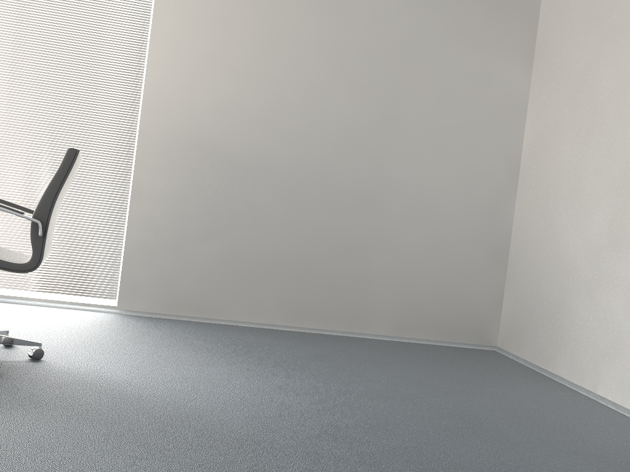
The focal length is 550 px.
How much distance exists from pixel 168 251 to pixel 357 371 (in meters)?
1.80

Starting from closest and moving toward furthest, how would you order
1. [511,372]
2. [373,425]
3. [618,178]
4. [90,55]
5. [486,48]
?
[373,425], [618,178], [511,372], [90,55], [486,48]

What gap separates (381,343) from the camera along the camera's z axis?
426 cm

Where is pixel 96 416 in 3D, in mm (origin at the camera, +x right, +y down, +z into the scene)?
(-828, 686, 2072)

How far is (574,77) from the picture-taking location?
156 inches

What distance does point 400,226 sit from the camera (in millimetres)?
4449

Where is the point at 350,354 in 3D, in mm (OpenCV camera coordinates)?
(244, 807, 3700)

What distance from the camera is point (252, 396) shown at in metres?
2.54

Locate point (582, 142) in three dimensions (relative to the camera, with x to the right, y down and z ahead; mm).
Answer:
(1850, -644, 3767)

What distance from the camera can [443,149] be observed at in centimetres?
448

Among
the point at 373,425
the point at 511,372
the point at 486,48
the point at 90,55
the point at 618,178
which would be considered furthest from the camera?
the point at 486,48

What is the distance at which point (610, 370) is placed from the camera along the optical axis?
10.6 ft

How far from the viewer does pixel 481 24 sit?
14.8 ft

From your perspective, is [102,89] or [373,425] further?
[102,89]

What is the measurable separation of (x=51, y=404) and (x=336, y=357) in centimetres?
184

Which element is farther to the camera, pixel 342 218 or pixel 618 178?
pixel 342 218

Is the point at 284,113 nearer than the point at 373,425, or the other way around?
the point at 373,425

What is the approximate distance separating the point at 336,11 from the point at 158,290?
2.60 meters

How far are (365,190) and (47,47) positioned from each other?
265 cm

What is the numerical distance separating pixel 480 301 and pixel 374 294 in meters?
0.91

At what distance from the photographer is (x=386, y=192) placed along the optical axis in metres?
4.43

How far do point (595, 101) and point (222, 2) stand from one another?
2806 mm

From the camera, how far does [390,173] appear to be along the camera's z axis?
4.43 meters
